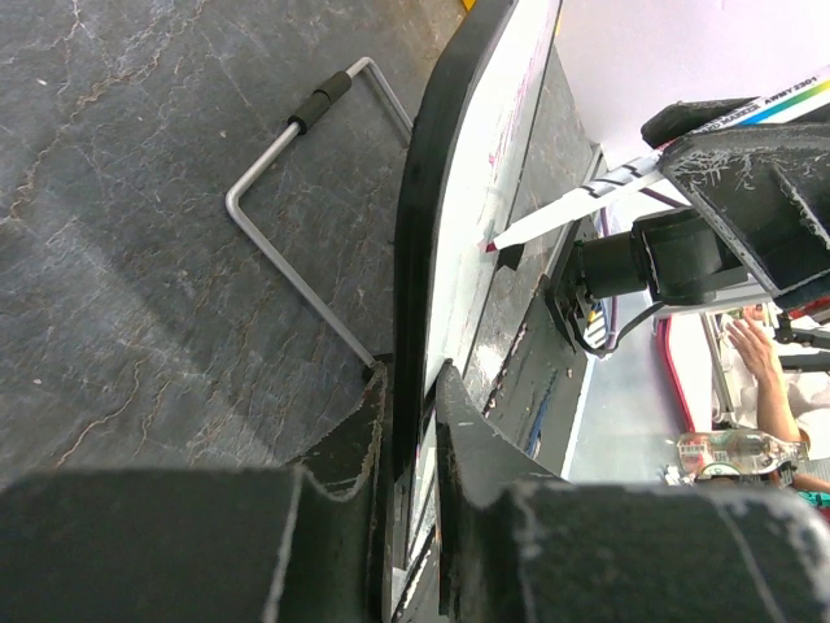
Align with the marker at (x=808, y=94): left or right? Right.
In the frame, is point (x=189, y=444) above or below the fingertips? Below.
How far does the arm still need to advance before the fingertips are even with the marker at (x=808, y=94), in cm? 6.8 cm.
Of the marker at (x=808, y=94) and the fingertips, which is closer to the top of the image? The marker at (x=808, y=94).
